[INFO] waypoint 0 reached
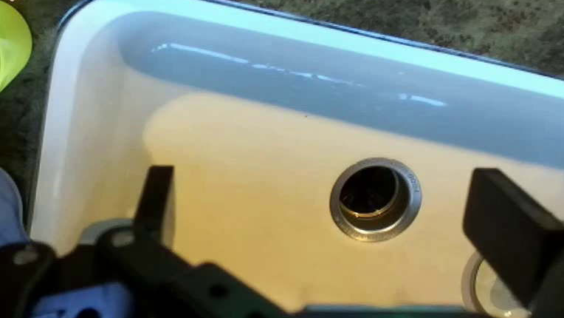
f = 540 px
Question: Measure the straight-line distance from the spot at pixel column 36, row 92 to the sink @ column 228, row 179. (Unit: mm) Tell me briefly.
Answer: About 170 millimetres.

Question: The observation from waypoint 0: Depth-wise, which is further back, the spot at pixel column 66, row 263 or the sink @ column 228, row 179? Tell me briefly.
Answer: I'd go with the sink @ column 228, row 179.

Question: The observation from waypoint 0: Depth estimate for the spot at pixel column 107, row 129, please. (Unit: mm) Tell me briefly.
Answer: Looks like 421 millimetres.

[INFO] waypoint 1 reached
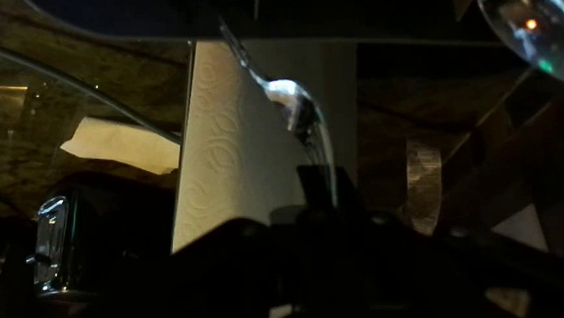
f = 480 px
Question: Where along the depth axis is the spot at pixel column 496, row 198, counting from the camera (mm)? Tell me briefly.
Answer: Depth: 604 millimetres.

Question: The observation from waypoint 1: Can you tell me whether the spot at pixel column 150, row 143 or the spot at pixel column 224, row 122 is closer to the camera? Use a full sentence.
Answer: The closer one is the spot at pixel column 224, row 122.

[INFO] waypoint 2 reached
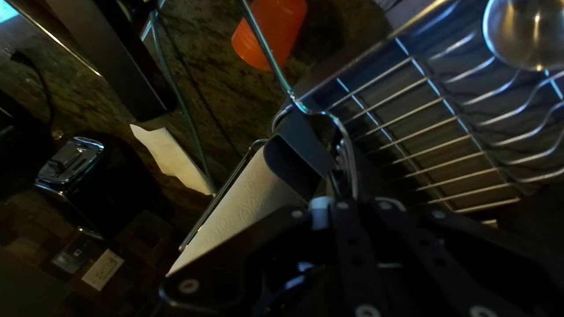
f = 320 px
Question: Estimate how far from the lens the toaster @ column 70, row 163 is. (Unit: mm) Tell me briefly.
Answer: 790 millimetres.

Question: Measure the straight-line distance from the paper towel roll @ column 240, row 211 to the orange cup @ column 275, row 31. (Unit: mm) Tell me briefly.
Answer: 274 millimetres or so.

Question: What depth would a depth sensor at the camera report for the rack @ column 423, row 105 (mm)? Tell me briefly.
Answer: 388 millimetres or so.

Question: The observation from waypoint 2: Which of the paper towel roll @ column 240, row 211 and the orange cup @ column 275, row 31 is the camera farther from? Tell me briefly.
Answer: The paper towel roll, I'd say.

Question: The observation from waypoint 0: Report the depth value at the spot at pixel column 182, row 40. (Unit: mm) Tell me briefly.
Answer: 395 millimetres or so.

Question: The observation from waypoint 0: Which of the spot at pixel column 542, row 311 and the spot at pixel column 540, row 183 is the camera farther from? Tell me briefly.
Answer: Looks like the spot at pixel column 540, row 183.

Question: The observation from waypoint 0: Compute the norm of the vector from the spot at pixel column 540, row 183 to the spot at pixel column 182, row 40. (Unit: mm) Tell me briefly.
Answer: Roughly 325 millimetres.

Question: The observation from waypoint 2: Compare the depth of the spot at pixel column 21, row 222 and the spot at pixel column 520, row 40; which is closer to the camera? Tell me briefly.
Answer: Pretty sure it's the spot at pixel column 520, row 40.

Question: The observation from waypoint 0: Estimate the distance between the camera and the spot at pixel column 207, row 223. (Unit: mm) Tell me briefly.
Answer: Roughly 466 millimetres from the viewpoint.

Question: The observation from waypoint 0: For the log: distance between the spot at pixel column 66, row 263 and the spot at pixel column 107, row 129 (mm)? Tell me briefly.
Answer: Just about 328 millimetres.

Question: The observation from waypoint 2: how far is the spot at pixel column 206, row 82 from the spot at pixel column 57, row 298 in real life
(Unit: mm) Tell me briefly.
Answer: Somewhere around 964 millimetres.

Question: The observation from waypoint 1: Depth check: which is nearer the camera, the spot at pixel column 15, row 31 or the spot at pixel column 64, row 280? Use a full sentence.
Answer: It looks like the spot at pixel column 15, row 31 is nearer.

